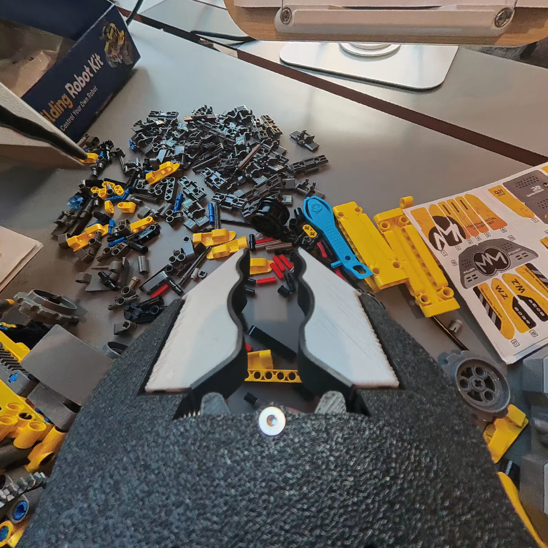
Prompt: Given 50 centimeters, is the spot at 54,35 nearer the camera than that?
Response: Yes

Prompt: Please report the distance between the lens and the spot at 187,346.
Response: The z-distance from the camera to the spot at 187,346 is 7.3 centimeters.

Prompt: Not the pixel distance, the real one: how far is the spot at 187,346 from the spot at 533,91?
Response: The real-world distance between the spot at 187,346 and the spot at 533,91 is approximately 45.1 centimeters.

